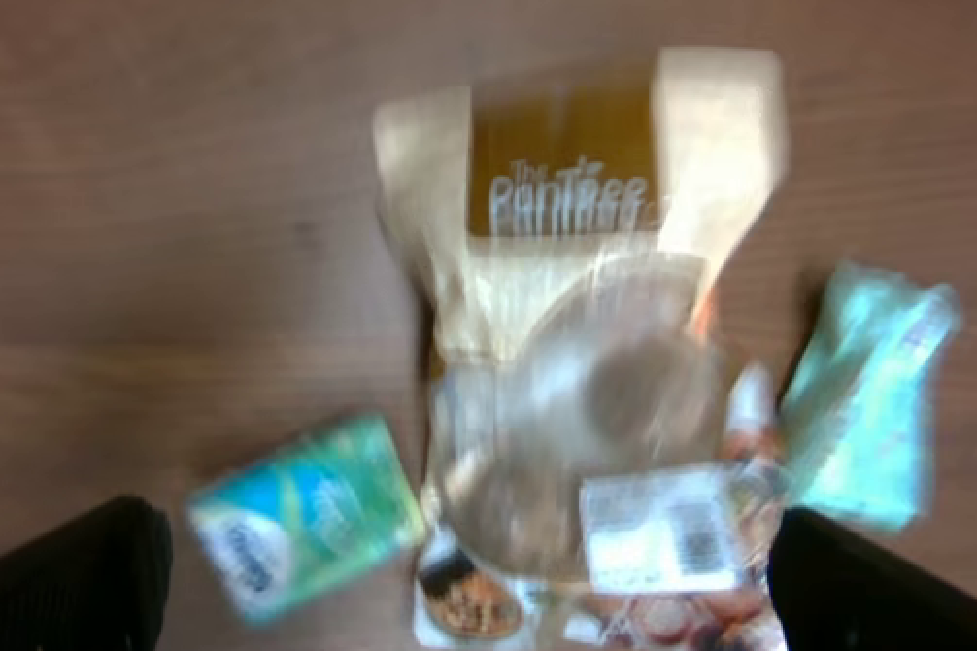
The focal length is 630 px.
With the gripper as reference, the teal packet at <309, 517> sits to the left.
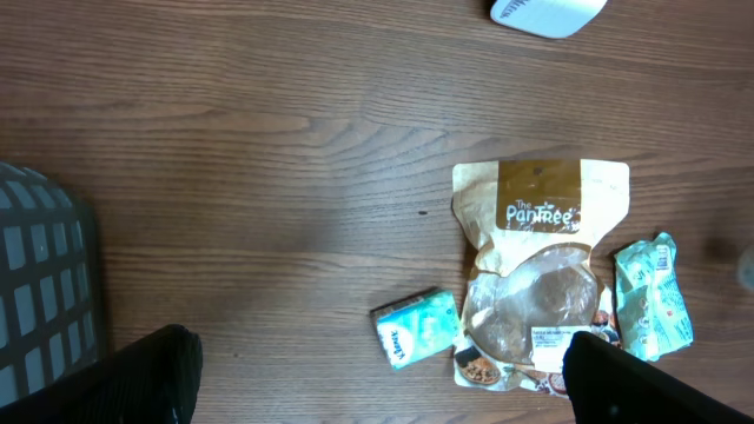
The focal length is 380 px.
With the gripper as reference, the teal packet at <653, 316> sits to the right.
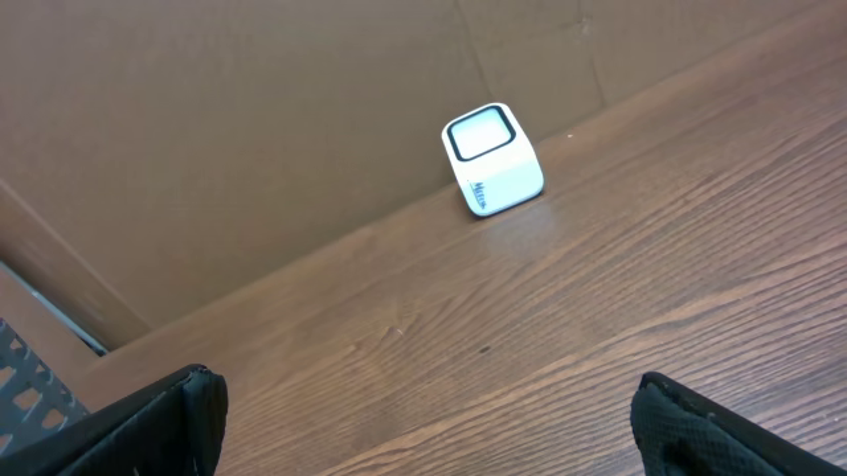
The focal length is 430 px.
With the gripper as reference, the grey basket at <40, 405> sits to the left.
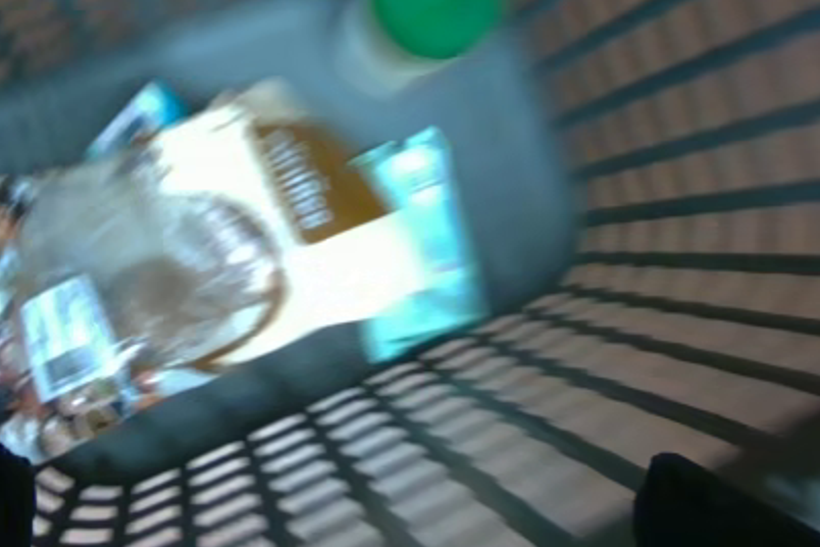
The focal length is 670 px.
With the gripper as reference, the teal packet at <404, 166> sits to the right.
